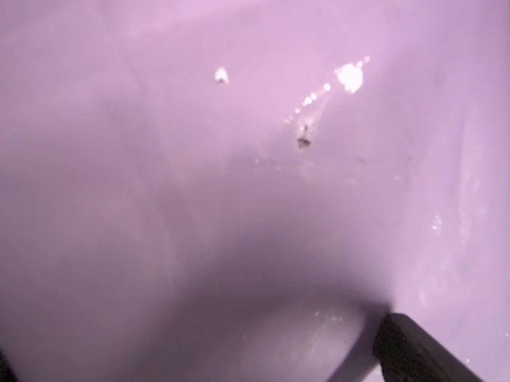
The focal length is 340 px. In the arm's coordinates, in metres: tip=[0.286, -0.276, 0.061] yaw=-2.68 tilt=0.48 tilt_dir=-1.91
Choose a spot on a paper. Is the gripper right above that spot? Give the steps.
Paper: at (206, 68)
Where the gripper would land: (214, 344)
Offset right in the image: about -0.013 m
Offset up in the image: about 0.067 m
Image right, in the arm's axes = (cos(yaw), sin(yaw)) = (cos(-2.68), sin(-2.68)) = (-0.895, -0.445)
Image up, in the arm's axes = (-sin(yaw), cos(yaw)) = (0.445, -0.895)
Move = offset right * image right + offset up * image up = -0.013 * (-0.895, -0.445) + 0.067 * (0.445, -0.895) = (0.041, -0.054) m
Target = tip + move = (0.286, -0.276) + (0.041, -0.054) = (0.327, -0.330) m
Length of the move = sqrt(0.041^2 + (-0.054)^2) = 0.068 m
Lined up (within 0.02 m)? 0.068 >= 0.02, so no
